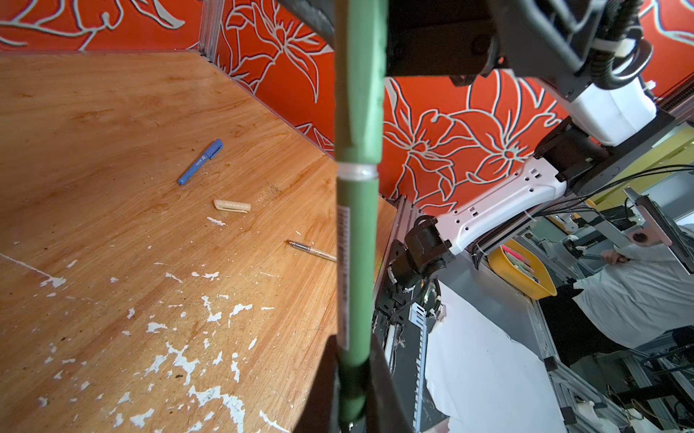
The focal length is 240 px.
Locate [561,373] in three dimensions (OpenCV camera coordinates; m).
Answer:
(0.518, 0.386, 0.605)

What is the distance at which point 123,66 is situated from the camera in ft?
1.653

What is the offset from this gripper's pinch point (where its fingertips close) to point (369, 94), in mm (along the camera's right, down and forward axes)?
(5, -75, -38)

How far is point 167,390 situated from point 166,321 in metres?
0.068

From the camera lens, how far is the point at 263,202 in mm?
470

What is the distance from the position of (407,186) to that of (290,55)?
496mm

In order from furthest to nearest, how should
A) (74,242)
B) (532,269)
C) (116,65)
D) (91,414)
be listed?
1. (532,269)
2. (116,65)
3. (74,242)
4. (91,414)

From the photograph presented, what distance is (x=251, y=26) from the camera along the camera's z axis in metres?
0.683

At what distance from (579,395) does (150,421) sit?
2.919ft

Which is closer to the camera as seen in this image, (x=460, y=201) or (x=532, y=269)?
(x=460, y=201)

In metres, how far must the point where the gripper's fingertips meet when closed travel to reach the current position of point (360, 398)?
0.019

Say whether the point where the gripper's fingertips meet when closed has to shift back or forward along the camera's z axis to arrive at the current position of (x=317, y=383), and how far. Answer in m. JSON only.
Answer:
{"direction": "back", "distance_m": 0.024}

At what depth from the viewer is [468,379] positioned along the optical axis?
463 mm

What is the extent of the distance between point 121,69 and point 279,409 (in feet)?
2.149

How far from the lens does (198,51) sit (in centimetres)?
72.1

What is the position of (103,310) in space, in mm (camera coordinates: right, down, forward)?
(-270, 104, 264)

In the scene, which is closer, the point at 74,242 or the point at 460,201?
the point at 74,242

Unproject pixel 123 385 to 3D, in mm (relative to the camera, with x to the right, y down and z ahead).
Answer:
(-225, 163, 239)

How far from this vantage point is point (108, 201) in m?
0.332

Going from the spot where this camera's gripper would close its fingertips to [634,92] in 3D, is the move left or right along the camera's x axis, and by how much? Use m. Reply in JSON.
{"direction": "right", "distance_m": 0.288}

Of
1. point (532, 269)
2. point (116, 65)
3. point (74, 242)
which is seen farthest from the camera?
point (532, 269)

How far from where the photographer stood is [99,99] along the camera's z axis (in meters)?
0.426

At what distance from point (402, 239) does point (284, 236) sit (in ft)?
1.072

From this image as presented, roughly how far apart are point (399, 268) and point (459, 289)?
0.235 meters

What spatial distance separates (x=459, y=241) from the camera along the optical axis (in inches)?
16.22

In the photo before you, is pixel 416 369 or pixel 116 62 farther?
pixel 116 62

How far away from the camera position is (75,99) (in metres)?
0.401
